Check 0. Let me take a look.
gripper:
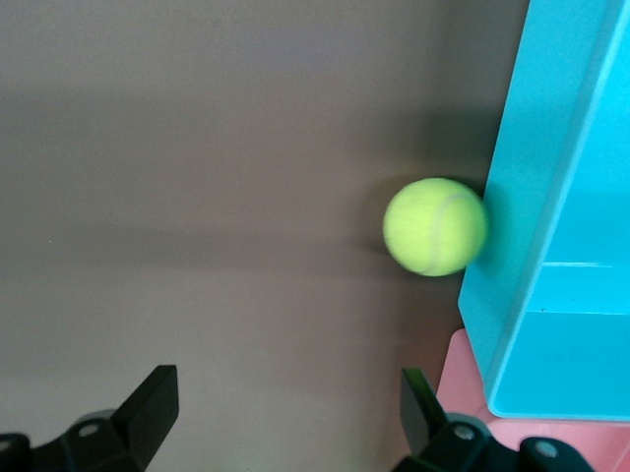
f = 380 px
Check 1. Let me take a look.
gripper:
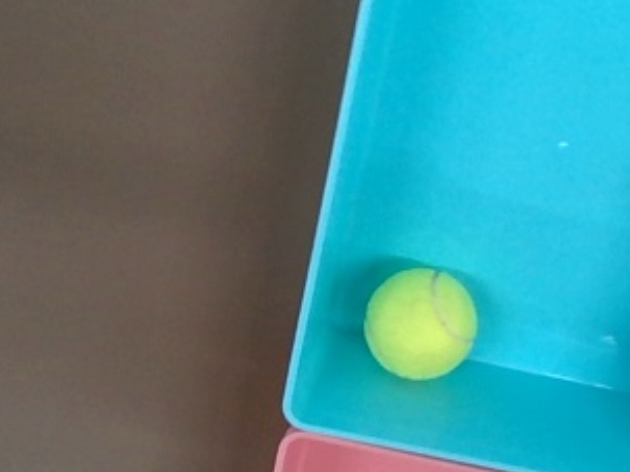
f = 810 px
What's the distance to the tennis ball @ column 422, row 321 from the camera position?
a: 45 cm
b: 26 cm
a

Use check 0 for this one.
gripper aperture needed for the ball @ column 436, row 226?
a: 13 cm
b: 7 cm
b

